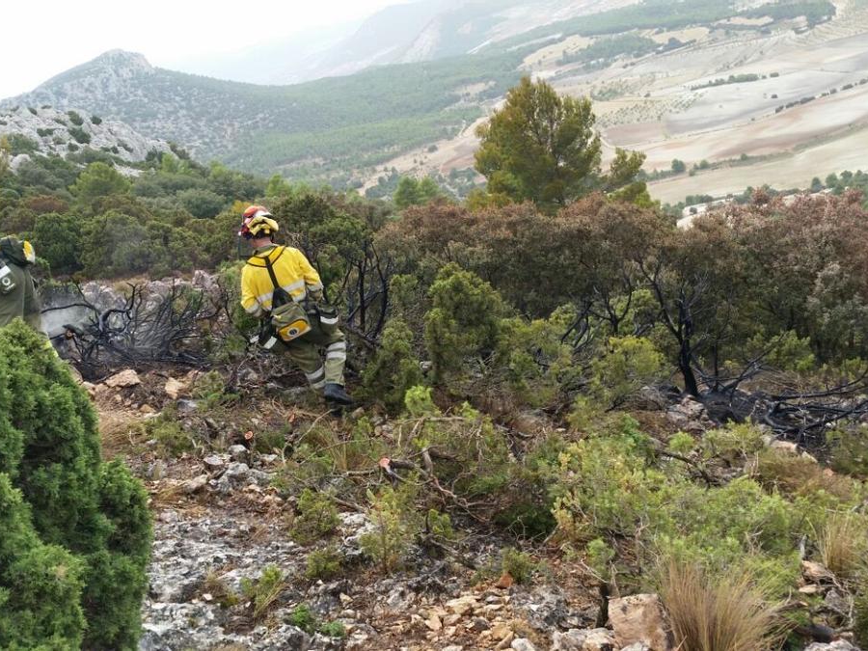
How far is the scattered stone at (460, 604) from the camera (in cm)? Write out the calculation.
Opposite edges: (448, 610), (477, 601)
True size ≈ 14.0 cm
Apparent size = √((477 − 448)² + (610 − 601)²) = 30 px
Focal length ≈ 660 px
Depth = focal length × true size ÷ apparent size = 660 × 14.0 ÷ 30 = 308.0 cm
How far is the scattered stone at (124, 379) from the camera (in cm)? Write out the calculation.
Opposite edges: (107, 386), (138, 374)
True size ≈ 31.8 cm
Apparent size = √((138 − 107)² + (386 − 374)²) = 33 px
Depth = focal length × true size ÷ apparent size = 660 × 31.8 ÷ 33 = 636.0 cm
